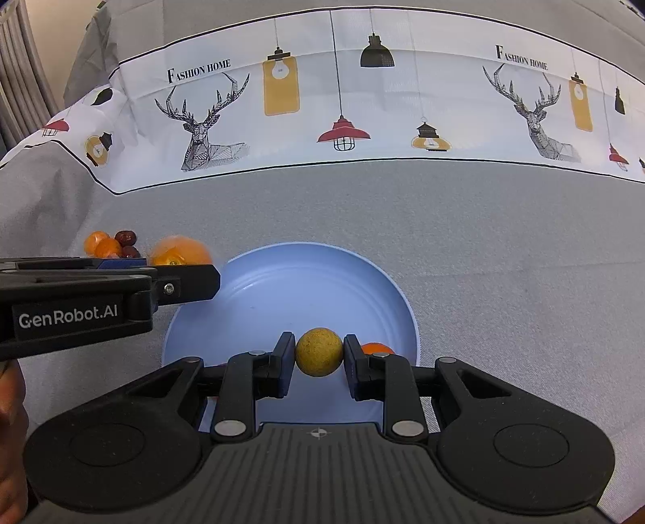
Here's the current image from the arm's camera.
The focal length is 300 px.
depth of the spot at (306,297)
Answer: 26.6 centimetres
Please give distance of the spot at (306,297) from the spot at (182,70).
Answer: 50.4 centimetres
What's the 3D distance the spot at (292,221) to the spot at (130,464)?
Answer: 31.7 centimetres
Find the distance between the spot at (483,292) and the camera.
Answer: 25.2 centimetres
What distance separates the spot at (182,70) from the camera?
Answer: 43.6 centimetres
